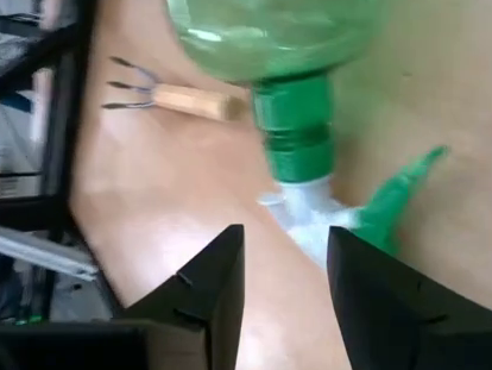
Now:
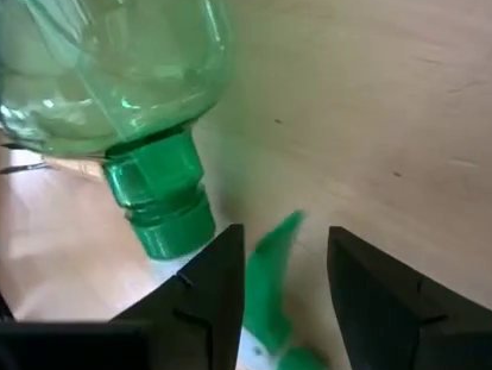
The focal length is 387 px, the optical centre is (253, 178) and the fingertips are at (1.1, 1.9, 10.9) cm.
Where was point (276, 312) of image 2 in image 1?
[386, 236]
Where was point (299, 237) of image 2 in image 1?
[432, 171]
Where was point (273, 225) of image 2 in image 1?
[396, 165]
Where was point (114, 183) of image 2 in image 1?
[258, 111]
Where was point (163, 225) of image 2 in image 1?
[295, 152]
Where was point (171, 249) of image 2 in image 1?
[298, 174]
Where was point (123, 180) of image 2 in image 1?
[272, 107]
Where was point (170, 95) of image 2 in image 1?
[322, 39]
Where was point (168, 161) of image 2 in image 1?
[310, 97]
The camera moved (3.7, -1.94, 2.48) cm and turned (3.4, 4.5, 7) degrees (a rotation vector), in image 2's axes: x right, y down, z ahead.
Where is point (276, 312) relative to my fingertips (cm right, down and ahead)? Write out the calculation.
In image 1: (386, 236)
Lens distortion: small
Without the rotation = (386, 236) rotated by (-3.4, -4.5, -7) degrees = (361, 243)
Parallax in x = 361 - 276 = 85 px
Pixels from centre = 361 - 253 = 108 px
Depth = (focal length · move right - pixels from centre · move ahead) / parallax = (387 · 3.7 - 108 · 2.48) / 85 = (1431.9 - 267.84) / 85 = 1164.06 / 85 = 13.7 cm
Right of the camera = (x - centre x) · depth / focal length = (276 - 253) · 13.7 / 387 = 0.8 cm
Down from the camera = (y - centre y) · depth / focal length = (312 - 178) · 13.7 / 387 = 4.7 cm
Offset = (right, down, depth) - fingertips = (0.8, 4.7, 13.7) - (1.1, 1.9, 10.9) = (-0.3, 2.8, 2.8) cm
Between the fingers? no
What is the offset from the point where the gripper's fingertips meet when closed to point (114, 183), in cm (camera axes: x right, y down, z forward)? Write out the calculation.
In image 1: (258, 111)
Lens distortion: small
Without the rotation = (258, 111) rotated by (-3.4, -4.5, -7) degrees = (221, 136)
Parallax in x = 221 - 114 = 107 px
Pixels from centre = 221 - 253 = -32 px
Depth = (focal length · move right - pixels from centre · move ahead) / parallax = (387 · 3.7 - (-32) · 2.48) / 107 = (1431.9 - (-79.36)) / 107 = 1511.26 / 107 = 14.1 cm
Right of the camera = (x - centre x) · depth / focal length = (114 - 253) · 14.1 / 387 = -5.1 cm
Down from the camera = (y - centre y) · depth / focal length = (183 - 178) · 14.1 / 387 = 0.2 cm
Offset = (right, down, depth) - fingertips = (-5.1, 0.2, 14.1) - (1.1, 1.9, 10.9) = (-6.2, -1.7, 3.2) cm
Between the fingers? no
